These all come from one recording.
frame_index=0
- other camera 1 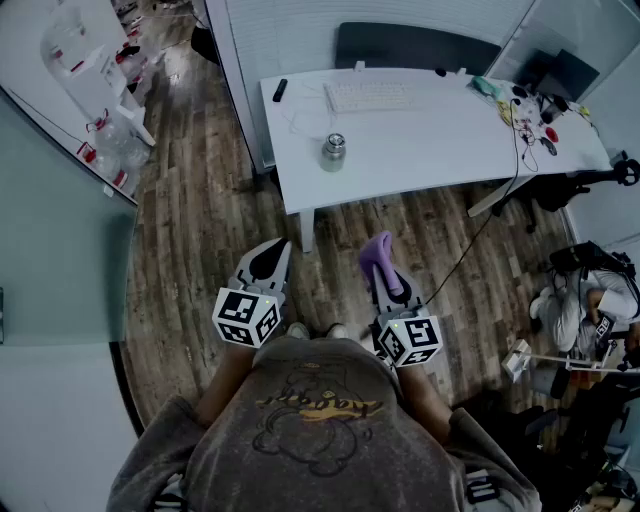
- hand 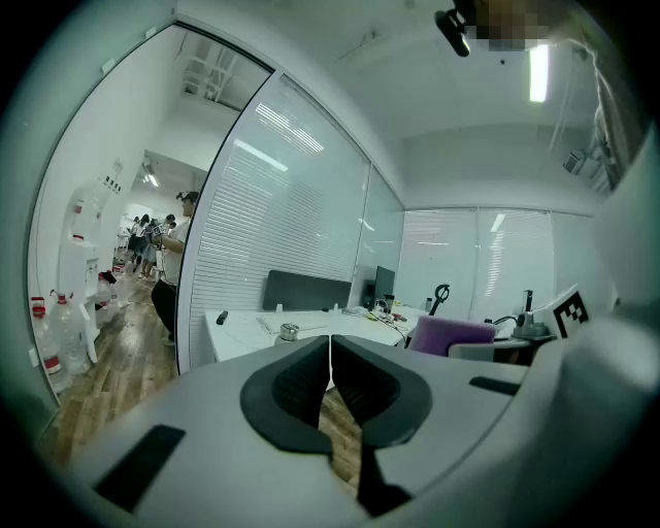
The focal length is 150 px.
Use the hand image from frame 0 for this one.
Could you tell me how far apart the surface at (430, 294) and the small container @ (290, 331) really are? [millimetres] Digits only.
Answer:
2284
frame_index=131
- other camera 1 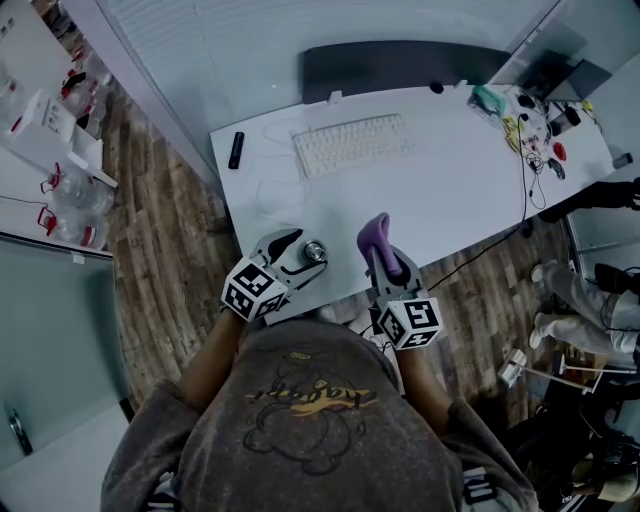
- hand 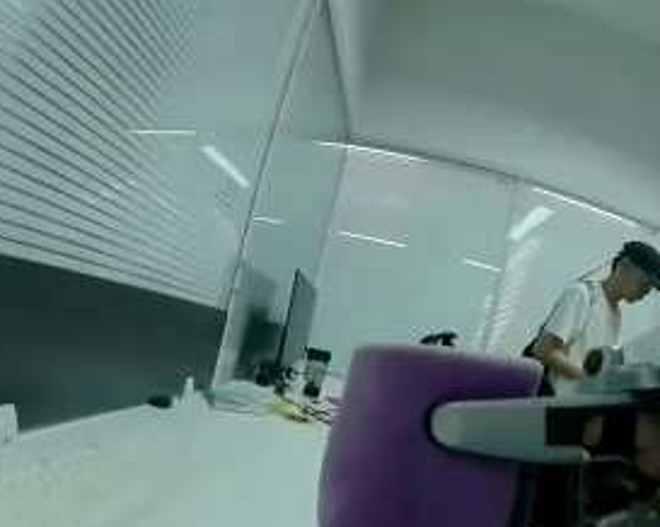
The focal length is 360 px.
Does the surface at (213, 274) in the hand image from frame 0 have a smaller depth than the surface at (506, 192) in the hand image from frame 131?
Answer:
Yes
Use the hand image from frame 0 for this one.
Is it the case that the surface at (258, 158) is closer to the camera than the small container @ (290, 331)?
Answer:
No
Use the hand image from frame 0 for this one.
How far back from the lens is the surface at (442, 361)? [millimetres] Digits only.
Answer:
58
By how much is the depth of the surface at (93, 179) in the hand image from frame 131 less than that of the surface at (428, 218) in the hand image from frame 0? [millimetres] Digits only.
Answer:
1686
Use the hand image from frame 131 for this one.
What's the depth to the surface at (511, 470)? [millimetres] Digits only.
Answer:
156
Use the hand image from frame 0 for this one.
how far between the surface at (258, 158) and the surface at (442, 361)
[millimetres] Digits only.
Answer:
1035
